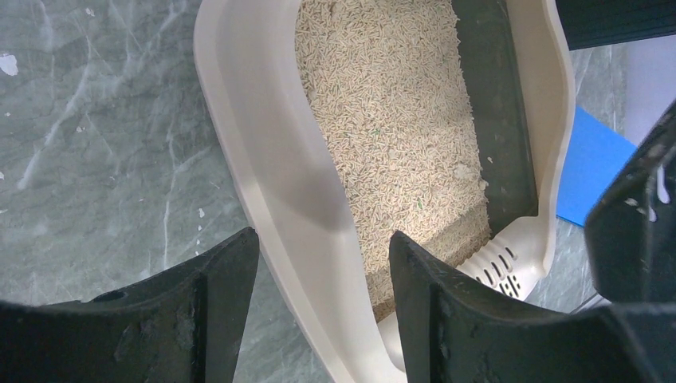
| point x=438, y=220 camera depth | 14 in |
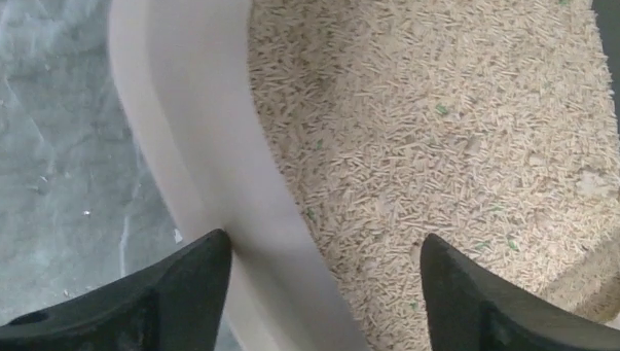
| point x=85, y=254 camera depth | 8 in |
